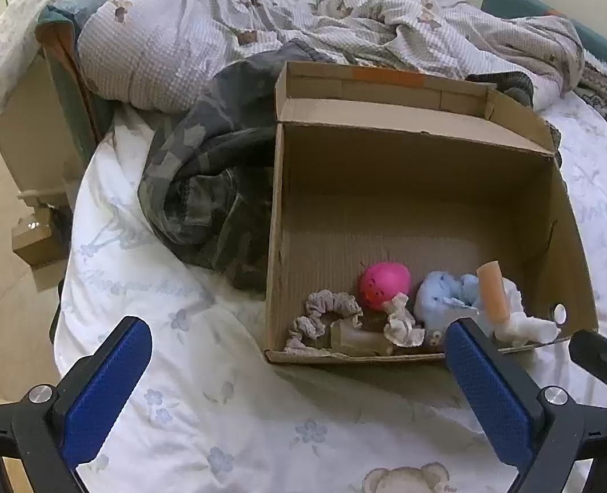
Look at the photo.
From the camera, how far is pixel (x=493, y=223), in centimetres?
36.8 centimetres from the camera.
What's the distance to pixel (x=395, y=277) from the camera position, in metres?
Maybe 0.299 metres.
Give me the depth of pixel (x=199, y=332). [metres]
0.294 metres from the camera.
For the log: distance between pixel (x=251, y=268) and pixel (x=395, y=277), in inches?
5.2 inches or so.
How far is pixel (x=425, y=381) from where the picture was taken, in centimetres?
Roughly 28.1 centimetres.
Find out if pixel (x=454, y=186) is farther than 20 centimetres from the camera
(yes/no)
Yes.
